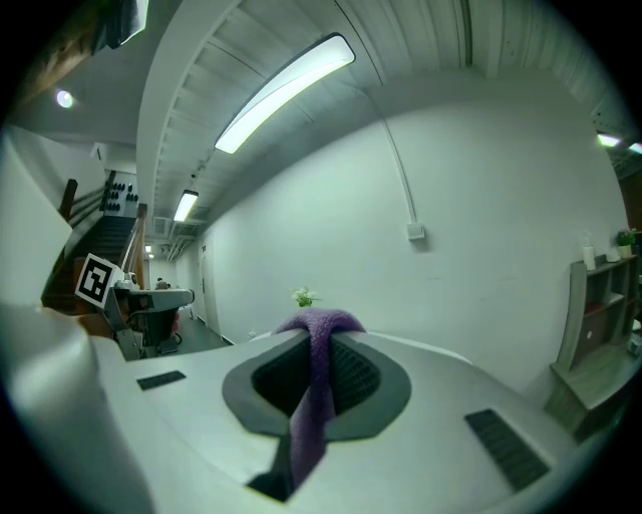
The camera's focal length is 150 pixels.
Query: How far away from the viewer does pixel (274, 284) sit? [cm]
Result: 142.0 cm
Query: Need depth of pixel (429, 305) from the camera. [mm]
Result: 691 mm
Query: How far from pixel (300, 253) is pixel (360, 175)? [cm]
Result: 74.3 cm
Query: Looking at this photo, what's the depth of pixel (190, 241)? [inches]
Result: 147.8 in
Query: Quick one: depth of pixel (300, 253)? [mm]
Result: 1226 mm
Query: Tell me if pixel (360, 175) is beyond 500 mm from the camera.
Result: Yes
